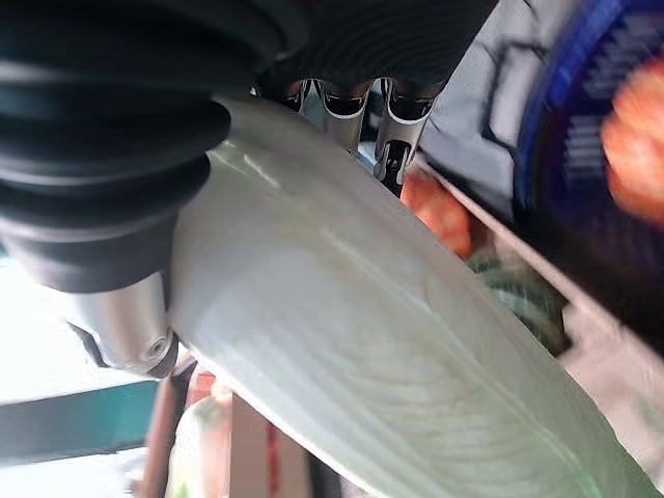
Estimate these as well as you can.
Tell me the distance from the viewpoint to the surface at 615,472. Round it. About 0.12 metres.
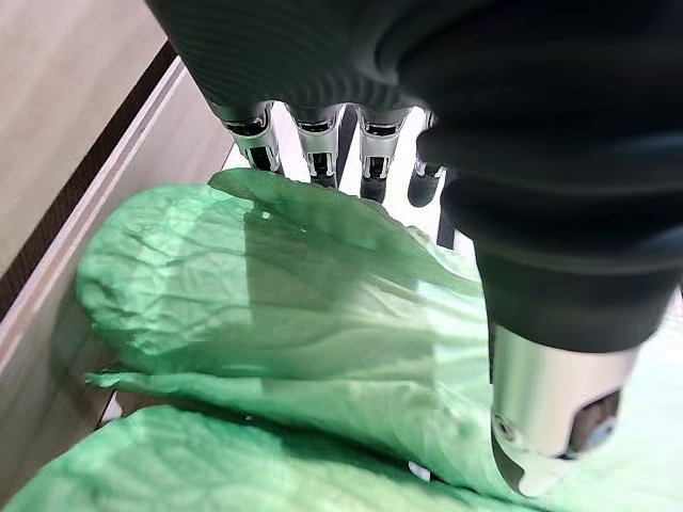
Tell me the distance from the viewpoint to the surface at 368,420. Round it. About 0.11 metres.
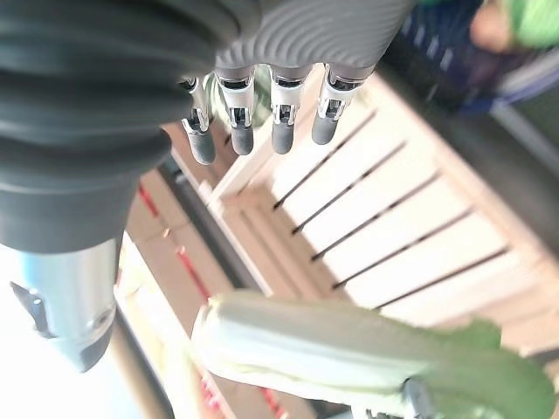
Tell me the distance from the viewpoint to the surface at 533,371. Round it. About 0.12 metres.
